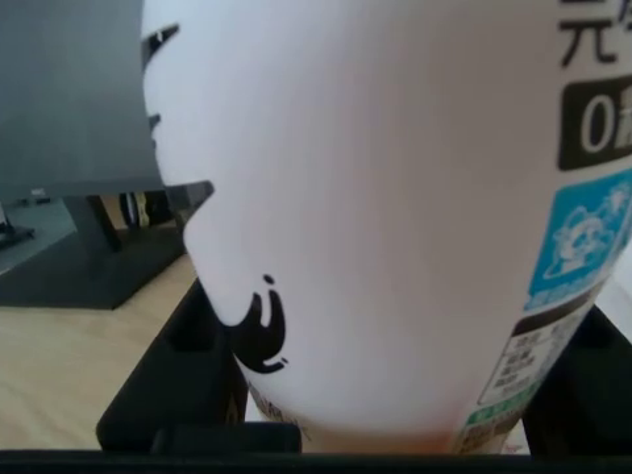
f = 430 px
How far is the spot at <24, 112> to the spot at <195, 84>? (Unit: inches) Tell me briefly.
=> Looks like 19.4 inches.
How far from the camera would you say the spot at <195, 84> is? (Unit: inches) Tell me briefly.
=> Somewhere near 2.0 inches.
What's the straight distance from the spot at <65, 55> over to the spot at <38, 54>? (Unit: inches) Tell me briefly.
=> Approximately 1.1 inches.
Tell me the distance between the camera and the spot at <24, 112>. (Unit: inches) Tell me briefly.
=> Depth: 17.6 inches.
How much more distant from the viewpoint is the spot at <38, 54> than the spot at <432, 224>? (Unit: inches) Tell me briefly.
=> By about 14.5 inches.
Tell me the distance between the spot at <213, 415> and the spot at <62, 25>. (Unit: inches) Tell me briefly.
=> Looks like 17.5 inches.
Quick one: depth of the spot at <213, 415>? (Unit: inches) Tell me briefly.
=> About 2.8 inches from the camera.
